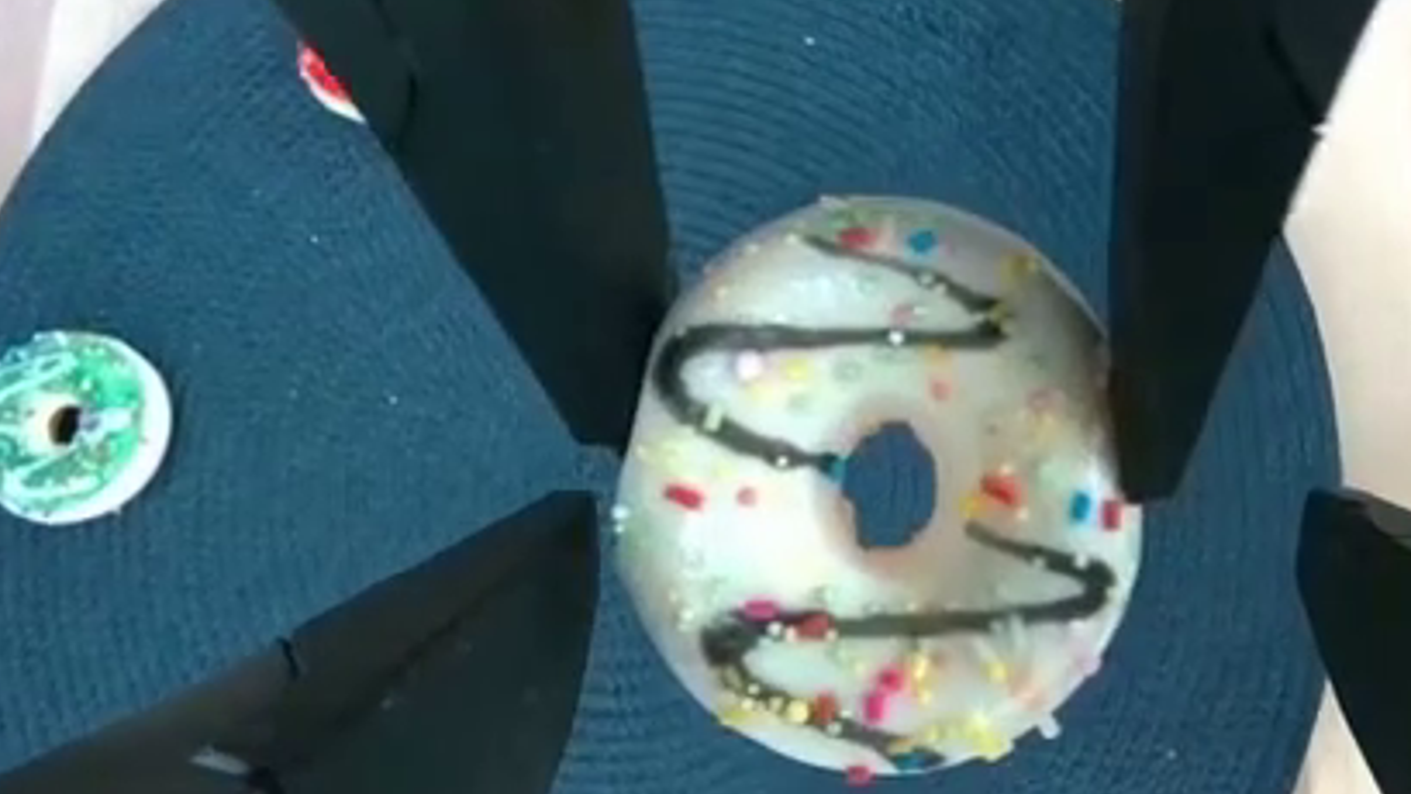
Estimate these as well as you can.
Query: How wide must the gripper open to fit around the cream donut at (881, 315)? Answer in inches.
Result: 1.6 in
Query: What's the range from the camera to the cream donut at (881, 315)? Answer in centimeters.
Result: 9.3 cm
